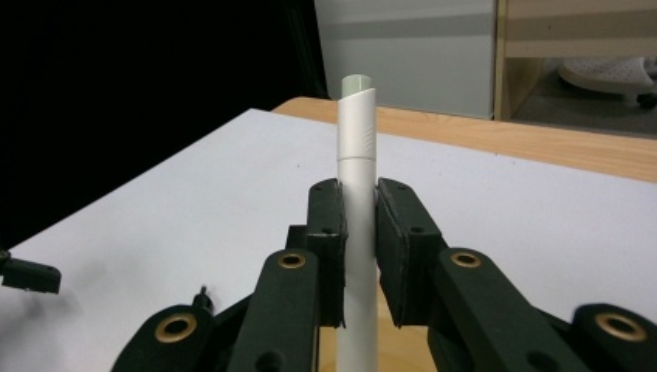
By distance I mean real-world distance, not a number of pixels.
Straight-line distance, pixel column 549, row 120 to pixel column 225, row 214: 1.51 m.
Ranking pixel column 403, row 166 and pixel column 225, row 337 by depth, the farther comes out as pixel column 403, row 166.
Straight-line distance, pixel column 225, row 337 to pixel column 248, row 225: 0.27 m.
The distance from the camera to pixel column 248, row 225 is 0.33 m.
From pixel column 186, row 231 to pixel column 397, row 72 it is 1.36 m.
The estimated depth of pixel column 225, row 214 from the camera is 0.35 m.
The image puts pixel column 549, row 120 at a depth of 1.40 m.
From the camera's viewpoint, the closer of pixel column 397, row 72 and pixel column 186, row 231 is pixel column 186, row 231.
